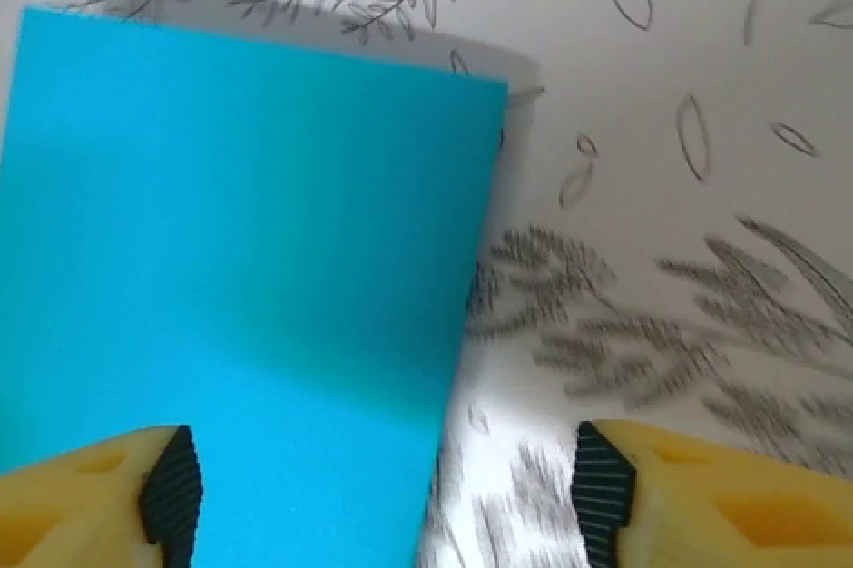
For the arm to point straight at the blue sheet near (235, 236), its up/down shift in the gripper's own frame is 0.3 inches up.
Centering the tool tip on the blue sheet near (235, 236) calls for a sideways translation of 1.1 inches left.
From the look of it, the blue sheet near (235, 236) is 5.2 inches from the camera.
